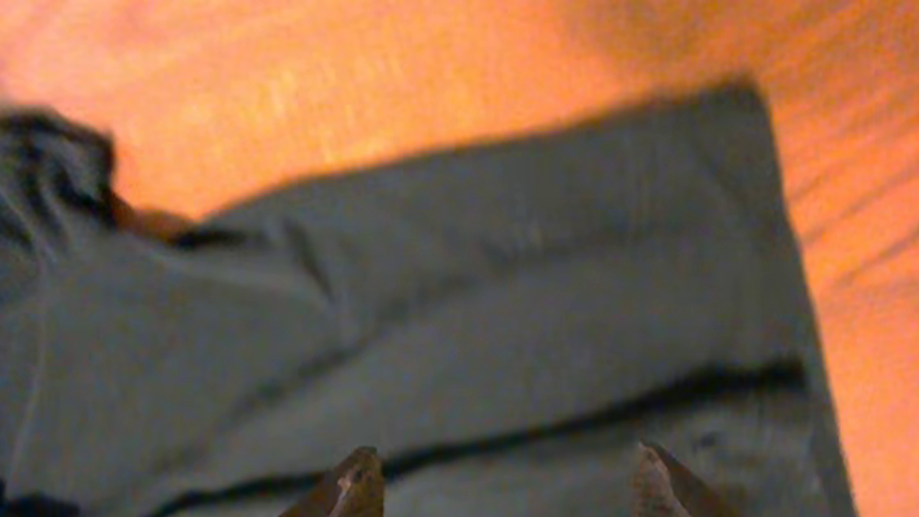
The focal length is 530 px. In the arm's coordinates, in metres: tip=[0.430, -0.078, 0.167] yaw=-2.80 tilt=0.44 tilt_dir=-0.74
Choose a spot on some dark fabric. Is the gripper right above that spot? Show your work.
Dark fabric: pixel (502, 308)
Going straight down, the gripper lands at: (580, 348)
Gap right in the image: about -0.040 m
Gap up in the image: about 0.019 m
Image right, in the arm's axes = (cos(yaw), sin(yaw)) = (cos(-2.80), sin(-2.80)) = (-0.942, -0.335)
Image up, in the arm's axes = (-sin(yaw), cos(yaw)) = (0.335, -0.942)
Move = gap right * image right + gap up * image up = -0.040 * (-0.942, -0.335) + 0.019 * (0.335, -0.942) = (0.044, -0.004) m
New position = tip + move = (0.430, -0.078) + (0.044, -0.004) = (0.474, -0.082) m
Distance to move = sqrt(0.044^2 + (-0.004)^2) = 0.044 m
Lined up (within 0.02 m)? 0.044 >= 0.02, so no
